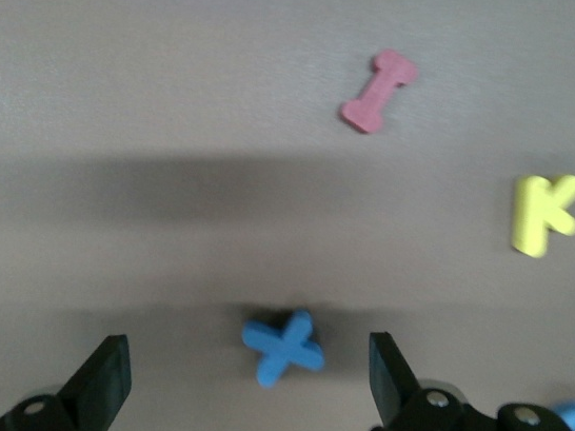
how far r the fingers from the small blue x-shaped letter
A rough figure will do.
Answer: 2 centimetres
